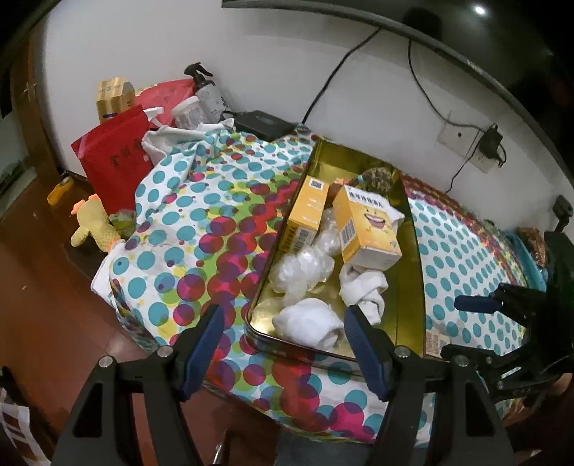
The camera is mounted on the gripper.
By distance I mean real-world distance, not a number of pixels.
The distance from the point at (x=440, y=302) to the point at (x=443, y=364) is 233mm.
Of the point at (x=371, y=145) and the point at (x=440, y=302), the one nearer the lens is the point at (x=440, y=302).
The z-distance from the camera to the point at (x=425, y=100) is 311mm.
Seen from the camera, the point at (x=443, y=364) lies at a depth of 63mm.
